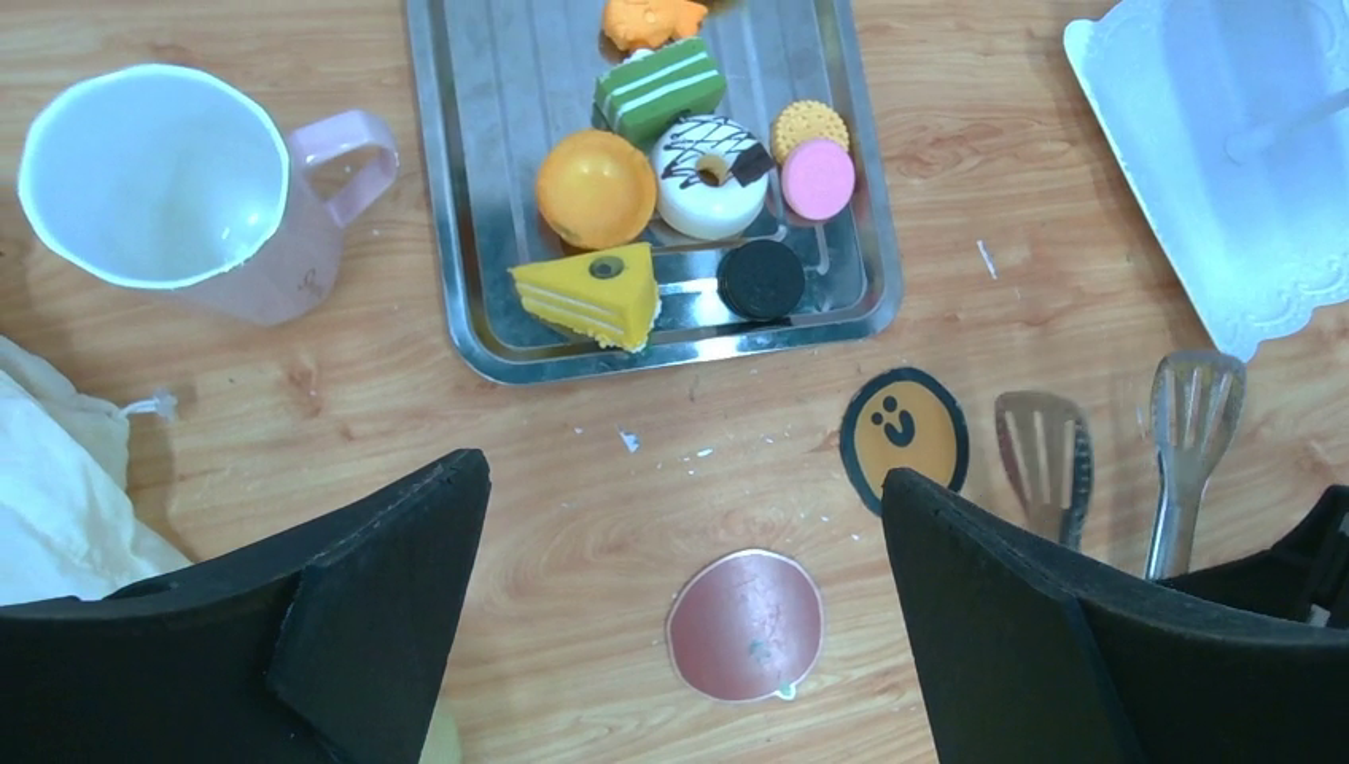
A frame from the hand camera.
- If the yellow cake slice located at [592, 293] were picked up and set down at the pink disc located at [816, 167], which way would it have moved across the image: left or right?
- Right.
- Going by the photo, to move the tray located at [513, 56] to where the pink disc located at [816, 167] is, would you go right or left?
- Right.
- Horizontal direction for moving the yellow cake slice located at [592, 293] to the orange coaster located at [901, 430]? (left/right)
- Right.
- Does the pink disc located at [816, 167] measure over 7 cm across?
- No.
